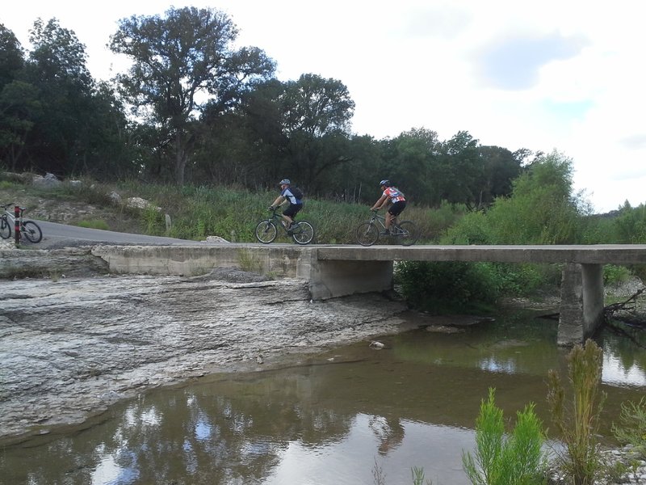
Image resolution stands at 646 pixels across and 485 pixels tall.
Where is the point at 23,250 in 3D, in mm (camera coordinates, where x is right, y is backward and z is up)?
(-6939, -12664, -197)

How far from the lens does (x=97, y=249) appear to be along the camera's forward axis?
13.5 m

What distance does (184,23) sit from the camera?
37.6 m

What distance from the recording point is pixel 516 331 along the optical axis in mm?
13789

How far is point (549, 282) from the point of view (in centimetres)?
1945

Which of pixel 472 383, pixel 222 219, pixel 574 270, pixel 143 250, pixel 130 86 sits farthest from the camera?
pixel 130 86

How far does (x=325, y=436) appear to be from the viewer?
6.68m

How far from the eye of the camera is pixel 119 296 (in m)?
10.9

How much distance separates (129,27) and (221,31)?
6.27 meters

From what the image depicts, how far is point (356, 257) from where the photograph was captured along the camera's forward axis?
13.1m

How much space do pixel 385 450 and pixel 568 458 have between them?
2275 millimetres

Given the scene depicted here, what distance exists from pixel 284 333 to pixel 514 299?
966 cm

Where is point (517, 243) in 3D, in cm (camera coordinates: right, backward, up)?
(796, -2239, -5)

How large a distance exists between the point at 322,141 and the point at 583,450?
41247 millimetres

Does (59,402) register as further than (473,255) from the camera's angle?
No

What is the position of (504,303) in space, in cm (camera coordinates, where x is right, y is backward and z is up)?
(578, -1741, -194)

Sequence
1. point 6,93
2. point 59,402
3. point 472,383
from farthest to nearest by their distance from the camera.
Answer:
point 6,93
point 472,383
point 59,402

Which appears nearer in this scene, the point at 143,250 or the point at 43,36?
the point at 143,250

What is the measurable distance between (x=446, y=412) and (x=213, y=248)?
7.61 meters

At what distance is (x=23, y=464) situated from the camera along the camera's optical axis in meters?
5.84

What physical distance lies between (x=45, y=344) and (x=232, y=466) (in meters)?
4.80

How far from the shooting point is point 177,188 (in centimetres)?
2786

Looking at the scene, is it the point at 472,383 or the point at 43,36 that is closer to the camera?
the point at 472,383
